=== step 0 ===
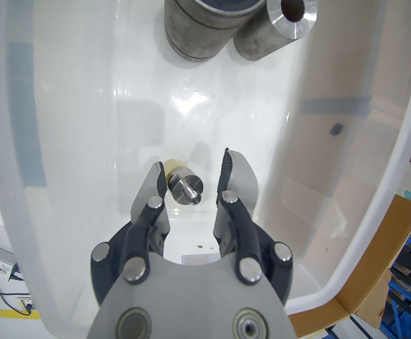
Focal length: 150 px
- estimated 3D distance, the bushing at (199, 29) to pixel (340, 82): 11.6 centimetres
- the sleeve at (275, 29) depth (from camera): 8.8 centimetres
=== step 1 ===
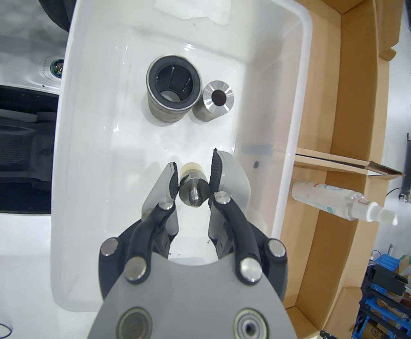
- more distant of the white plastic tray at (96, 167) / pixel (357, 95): Pixel (357, 95)
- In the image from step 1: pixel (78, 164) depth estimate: 12.4 centimetres
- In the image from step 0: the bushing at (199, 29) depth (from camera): 8.0 centimetres
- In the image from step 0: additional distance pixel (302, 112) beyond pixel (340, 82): 3.4 centimetres
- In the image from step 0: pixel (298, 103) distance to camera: 15.1 centimetres
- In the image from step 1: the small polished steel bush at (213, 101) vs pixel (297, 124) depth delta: 2.8 centimetres
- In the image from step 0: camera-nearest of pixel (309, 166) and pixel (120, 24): Pixel (120, 24)
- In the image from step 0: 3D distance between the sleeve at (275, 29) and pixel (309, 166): 11.2 centimetres
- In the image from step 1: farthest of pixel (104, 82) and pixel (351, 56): Pixel (351, 56)
